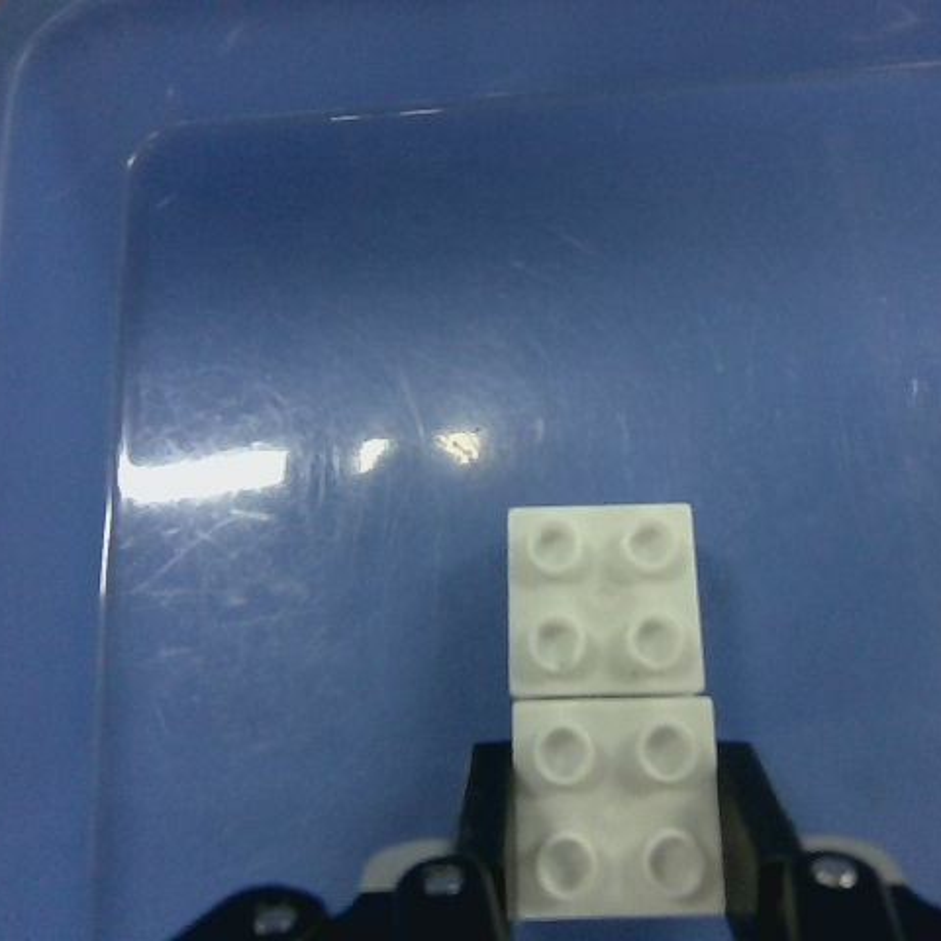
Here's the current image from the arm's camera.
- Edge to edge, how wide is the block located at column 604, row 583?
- 3 cm
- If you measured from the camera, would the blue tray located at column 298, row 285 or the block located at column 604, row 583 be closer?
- The block
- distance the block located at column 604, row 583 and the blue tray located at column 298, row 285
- 10 cm
